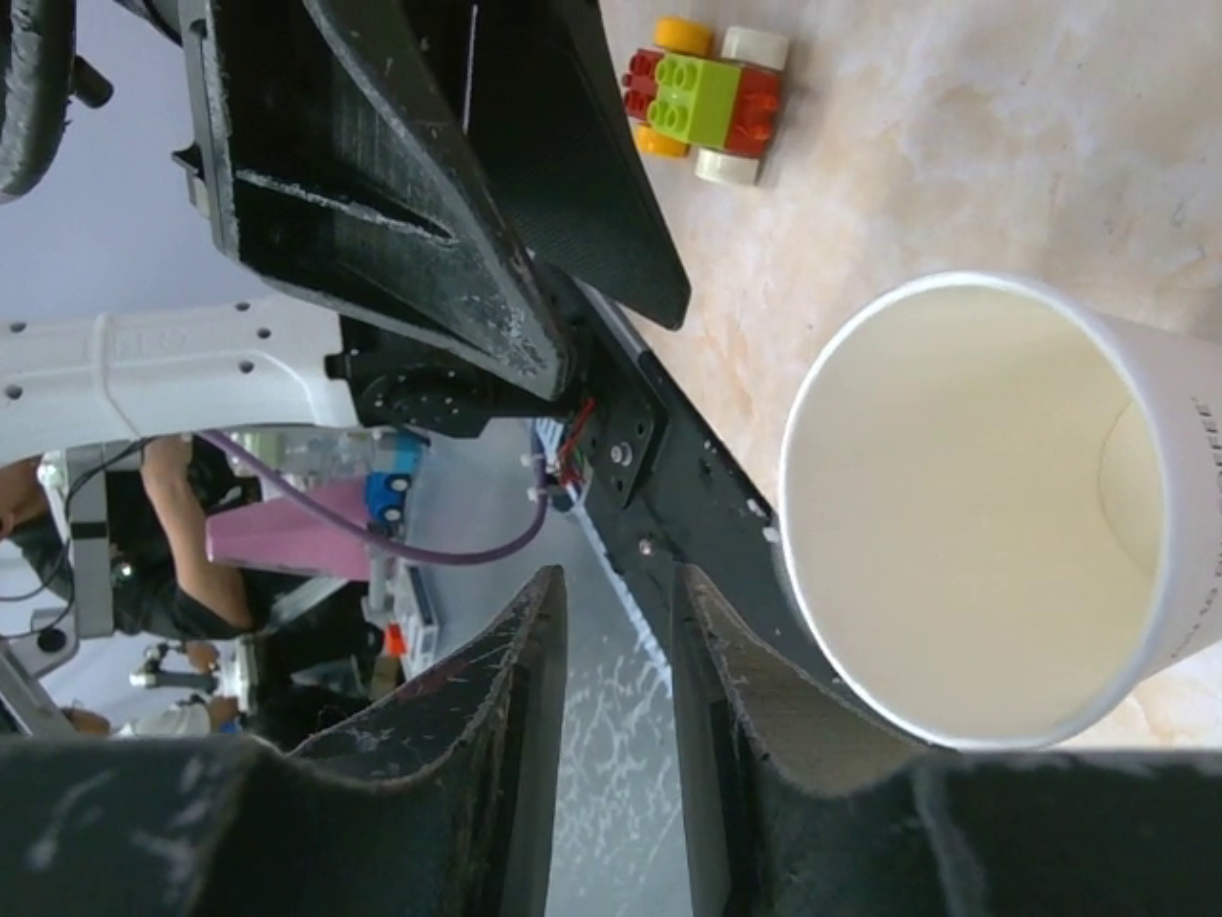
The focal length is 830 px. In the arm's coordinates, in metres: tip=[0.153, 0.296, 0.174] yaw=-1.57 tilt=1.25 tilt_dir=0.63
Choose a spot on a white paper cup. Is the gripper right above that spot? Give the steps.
White paper cup: at (1083, 486)
Spot straight below the gripper: (970, 553)
Offset right in the picture ≈ -0.006 m (as if seen from straight overhead; perspective puts the point's pixel right of the landing spot)
Offset up in the picture ≈ 0.015 m
Picture right, in the arm's axes = (cos(yaw), sin(yaw)) = (cos(-1.57), sin(-1.57)) = (0.001, -1.000)
Picture up, in the arm's axes = (-sin(yaw), cos(yaw)) = (1.000, 0.001)
Move = offset right · picture right + offset up · picture up = -0.006 · (0.001, -1.000) + 0.015 · (1.000, 0.001) = (0.015, 0.006) m
Goal = tip + move = (0.153, 0.296) + (0.015, 0.006) = (0.168, 0.302) m
Distance to move = √(0.015² + 0.006²) = 0.016 m
Lined up (within 0.02 m)? 0.016 < 0.02, so yes
